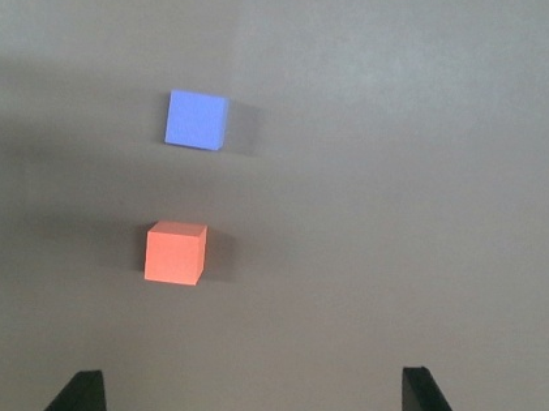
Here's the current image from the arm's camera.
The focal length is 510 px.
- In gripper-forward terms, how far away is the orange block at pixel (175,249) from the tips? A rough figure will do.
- roughly 43 centimeters
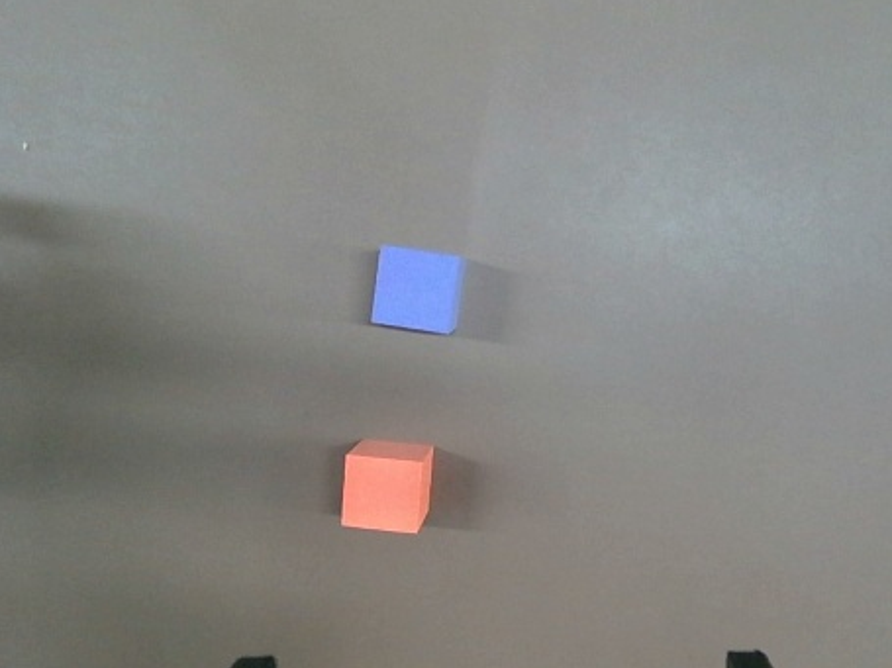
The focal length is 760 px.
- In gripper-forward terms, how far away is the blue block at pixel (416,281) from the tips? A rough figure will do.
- roughly 43 centimeters
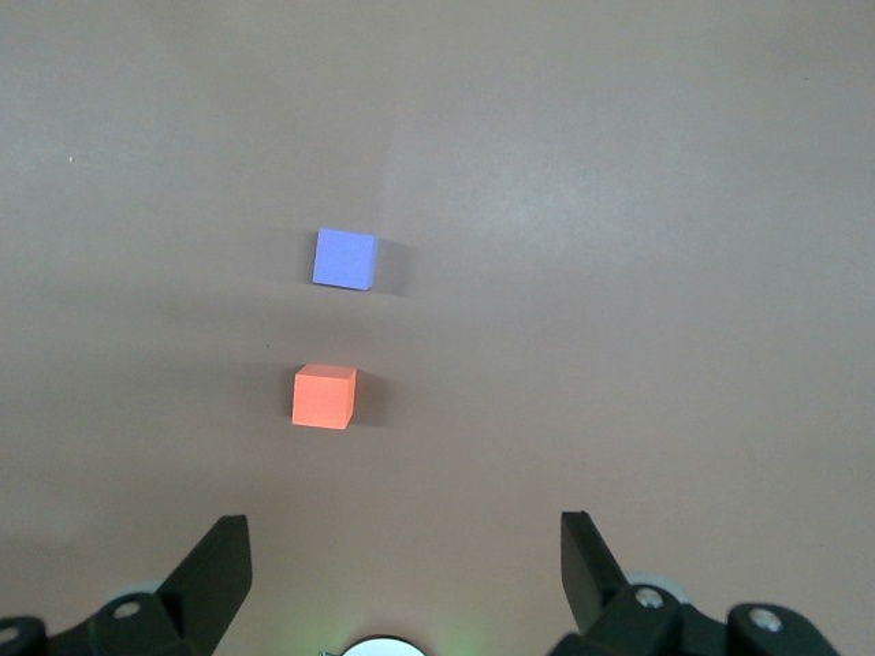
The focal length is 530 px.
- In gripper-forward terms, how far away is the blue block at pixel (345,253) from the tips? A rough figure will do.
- roughly 43 centimeters
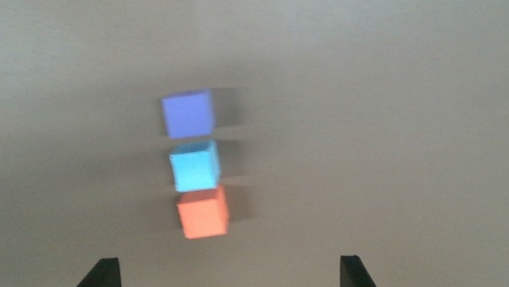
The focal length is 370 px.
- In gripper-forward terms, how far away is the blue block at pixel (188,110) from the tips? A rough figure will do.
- roughly 38 centimeters
